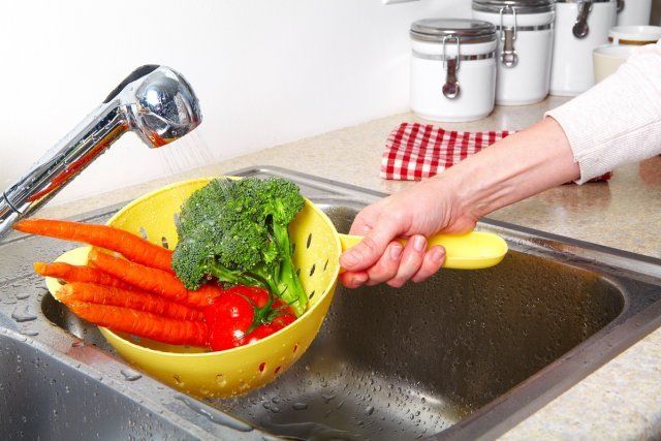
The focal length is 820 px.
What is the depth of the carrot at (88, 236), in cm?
86.0
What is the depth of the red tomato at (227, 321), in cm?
86.0
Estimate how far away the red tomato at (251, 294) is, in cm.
89.4
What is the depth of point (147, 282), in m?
0.881
